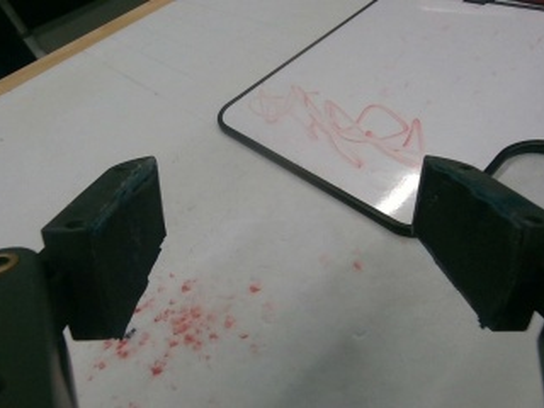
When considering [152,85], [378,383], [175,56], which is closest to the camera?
[378,383]

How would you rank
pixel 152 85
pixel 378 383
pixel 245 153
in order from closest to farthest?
pixel 378 383
pixel 245 153
pixel 152 85

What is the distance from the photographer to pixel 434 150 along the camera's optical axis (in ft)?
0.622

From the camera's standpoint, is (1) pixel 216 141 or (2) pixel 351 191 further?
(1) pixel 216 141

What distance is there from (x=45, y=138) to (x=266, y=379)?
0.896ft

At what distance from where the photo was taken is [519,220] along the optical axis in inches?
2.88

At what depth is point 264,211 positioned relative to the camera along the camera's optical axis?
0.194 metres

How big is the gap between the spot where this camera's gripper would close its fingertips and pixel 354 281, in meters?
0.069

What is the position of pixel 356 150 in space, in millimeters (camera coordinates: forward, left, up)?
(203, -46, 29)

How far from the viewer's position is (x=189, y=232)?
0.197 m

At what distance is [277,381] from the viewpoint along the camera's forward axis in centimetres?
13.8

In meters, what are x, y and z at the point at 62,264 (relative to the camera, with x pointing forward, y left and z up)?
(0.073, 0.042, -0.012)

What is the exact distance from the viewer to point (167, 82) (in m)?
0.315

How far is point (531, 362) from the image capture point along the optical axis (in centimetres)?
12.4

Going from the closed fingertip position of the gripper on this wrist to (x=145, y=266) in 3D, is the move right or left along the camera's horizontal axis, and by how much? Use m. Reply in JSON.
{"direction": "left", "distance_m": 0.037}

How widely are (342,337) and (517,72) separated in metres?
0.187

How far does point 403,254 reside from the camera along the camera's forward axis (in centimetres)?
16.0

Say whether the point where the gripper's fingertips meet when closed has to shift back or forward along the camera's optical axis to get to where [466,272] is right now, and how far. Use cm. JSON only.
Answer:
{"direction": "back", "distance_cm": 1.9}

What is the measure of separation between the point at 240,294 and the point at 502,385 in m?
0.103

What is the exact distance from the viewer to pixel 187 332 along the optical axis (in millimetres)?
159

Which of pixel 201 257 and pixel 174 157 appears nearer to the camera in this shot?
pixel 201 257

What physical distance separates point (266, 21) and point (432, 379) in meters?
0.330

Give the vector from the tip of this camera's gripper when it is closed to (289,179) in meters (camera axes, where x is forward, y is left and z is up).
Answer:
(0.096, -0.005, 0.009)

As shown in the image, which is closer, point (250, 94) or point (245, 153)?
point (245, 153)

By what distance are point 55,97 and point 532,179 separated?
0.384 metres

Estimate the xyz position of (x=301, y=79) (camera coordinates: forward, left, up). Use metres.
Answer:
(0.264, -0.021, 0.089)
